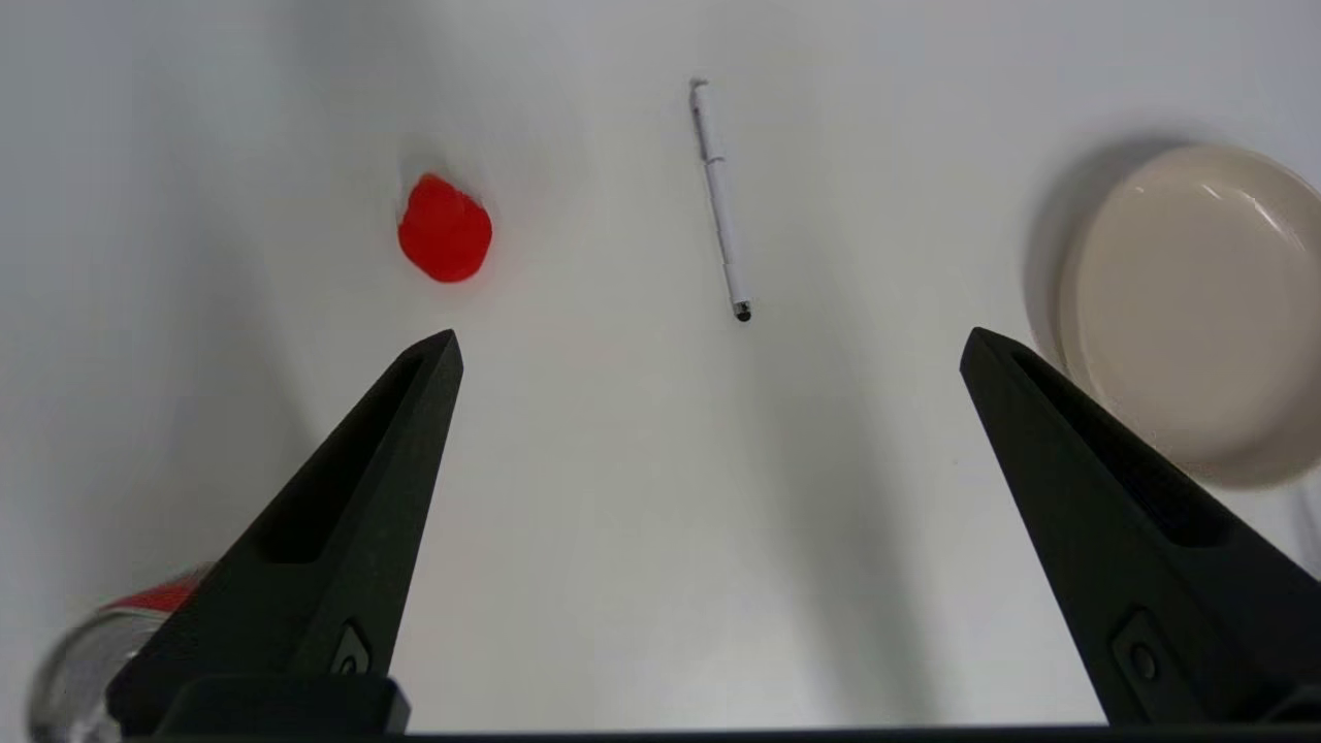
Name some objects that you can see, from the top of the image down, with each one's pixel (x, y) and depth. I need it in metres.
1. white pen: [712, 151]; 0.380 m
2. red object: [443, 230]; 0.324 m
3. beige bowl: [1190, 299]; 0.417 m

